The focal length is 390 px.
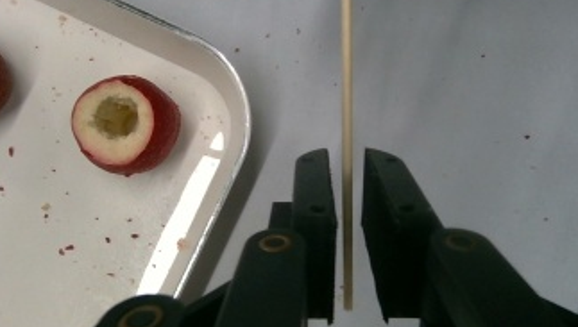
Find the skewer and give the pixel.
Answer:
(346,79)

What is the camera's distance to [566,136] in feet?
0.44

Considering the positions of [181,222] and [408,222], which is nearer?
[408,222]

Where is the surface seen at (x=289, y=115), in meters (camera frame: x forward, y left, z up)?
(0.138, 0.000, 0.017)

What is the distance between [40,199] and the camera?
13.6 centimetres

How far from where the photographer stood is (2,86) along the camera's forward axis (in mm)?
131

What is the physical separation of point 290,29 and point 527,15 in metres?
0.09

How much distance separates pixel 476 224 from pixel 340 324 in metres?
0.06

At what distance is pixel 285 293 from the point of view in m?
0.05

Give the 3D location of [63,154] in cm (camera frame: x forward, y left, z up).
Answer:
(13.7, 7.8, 0.3)

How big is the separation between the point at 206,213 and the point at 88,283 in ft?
0.15

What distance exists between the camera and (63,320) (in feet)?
0.44

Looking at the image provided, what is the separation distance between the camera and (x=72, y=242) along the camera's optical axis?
135mm

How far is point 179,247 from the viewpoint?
13.5cm

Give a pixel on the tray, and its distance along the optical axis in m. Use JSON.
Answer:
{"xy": [222, 95], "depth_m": 0.136}

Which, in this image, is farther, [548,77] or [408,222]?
[548,77]

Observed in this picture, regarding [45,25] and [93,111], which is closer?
[93,111]

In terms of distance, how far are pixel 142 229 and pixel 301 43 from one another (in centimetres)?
8.6

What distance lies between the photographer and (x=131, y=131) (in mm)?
119
